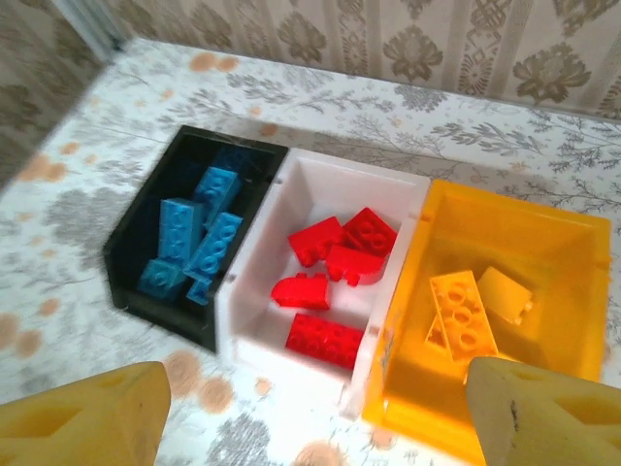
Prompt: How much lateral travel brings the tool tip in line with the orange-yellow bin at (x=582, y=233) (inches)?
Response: 7 in right

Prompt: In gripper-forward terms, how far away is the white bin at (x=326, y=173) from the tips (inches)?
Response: 10 in

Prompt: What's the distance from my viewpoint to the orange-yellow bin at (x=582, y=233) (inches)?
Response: 10 in

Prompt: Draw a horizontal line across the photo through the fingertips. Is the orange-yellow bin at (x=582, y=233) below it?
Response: No

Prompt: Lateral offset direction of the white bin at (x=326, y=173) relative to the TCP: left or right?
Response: Right

